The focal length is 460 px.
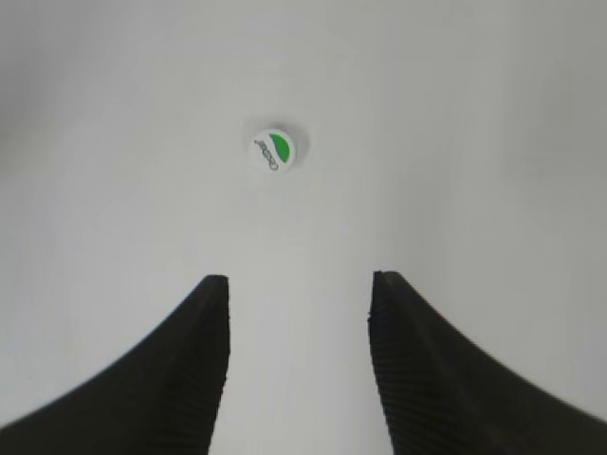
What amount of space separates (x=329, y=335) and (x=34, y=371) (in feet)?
0.637

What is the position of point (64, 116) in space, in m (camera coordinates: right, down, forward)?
(-0.153, -0.060, 0.297)

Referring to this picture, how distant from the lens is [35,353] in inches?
12.05

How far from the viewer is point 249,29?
29.5 cm

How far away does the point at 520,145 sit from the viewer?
30.3 cm

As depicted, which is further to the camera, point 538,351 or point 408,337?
point 538,351

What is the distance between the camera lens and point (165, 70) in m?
0.296

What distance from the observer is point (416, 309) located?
9.7 cm

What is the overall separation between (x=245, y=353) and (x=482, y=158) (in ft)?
0.658

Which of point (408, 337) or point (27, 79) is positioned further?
point (27, 79)

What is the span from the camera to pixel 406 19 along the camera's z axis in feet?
0.974

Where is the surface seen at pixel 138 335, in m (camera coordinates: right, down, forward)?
(-0.109, 0.082, 0.306)

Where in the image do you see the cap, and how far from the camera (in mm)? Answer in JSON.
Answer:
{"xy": [275, 150], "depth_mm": 286}

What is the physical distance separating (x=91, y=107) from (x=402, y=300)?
0.868 ft

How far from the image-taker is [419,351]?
8.3 cm

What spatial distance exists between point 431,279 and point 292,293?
0.092 meters

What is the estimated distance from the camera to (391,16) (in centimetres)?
29.6
